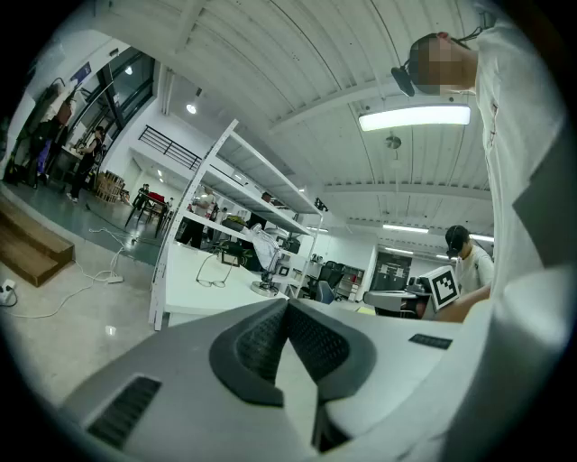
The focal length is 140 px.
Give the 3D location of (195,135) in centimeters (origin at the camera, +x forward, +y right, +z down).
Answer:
(430.8, -382.4, -387.8)

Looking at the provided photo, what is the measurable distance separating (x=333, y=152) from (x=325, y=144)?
20.5 cm

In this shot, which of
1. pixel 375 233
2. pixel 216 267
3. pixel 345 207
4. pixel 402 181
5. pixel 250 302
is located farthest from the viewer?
pixel 375 233

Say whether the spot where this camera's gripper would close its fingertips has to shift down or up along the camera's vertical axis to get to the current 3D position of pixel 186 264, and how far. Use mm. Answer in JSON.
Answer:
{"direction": "down", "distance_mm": 127}

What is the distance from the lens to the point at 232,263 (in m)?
1.00

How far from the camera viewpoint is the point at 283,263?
2.12 meters

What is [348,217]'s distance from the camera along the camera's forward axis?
4841 millimetres

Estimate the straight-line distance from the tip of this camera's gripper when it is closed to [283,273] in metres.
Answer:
2.16

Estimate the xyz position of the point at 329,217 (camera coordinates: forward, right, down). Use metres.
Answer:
(4.849, 1.538, -0.421)

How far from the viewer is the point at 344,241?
5077 mm

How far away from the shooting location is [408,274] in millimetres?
4177

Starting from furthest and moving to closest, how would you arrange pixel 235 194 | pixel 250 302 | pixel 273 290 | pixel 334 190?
pixel 334 190 → pixel 235 194 → pixel 273 290 → pixel 250 302

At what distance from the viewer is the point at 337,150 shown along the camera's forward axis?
211.8 cm

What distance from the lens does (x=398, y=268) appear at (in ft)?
14.62

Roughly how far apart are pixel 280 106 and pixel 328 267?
3325 millimetres

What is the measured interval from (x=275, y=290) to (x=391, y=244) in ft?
18.90

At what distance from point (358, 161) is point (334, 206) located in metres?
2.02

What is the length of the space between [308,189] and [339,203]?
1.46 m

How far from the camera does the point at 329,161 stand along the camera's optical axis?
248.9 centimetres

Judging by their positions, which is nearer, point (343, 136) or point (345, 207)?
point (343, 136)

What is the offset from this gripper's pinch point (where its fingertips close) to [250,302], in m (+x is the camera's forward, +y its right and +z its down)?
(0.390, -0.160, 0.244)

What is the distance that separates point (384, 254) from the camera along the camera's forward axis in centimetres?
482.3

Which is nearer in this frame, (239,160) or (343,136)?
(239,160)

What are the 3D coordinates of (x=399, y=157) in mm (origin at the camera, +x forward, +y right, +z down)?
(1691, 1835, -1178)

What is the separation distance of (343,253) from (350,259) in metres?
0.36

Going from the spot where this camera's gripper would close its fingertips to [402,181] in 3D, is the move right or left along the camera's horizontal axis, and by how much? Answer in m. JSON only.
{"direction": "right", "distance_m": 2.279}

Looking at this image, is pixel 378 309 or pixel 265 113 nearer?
pixel 378 309
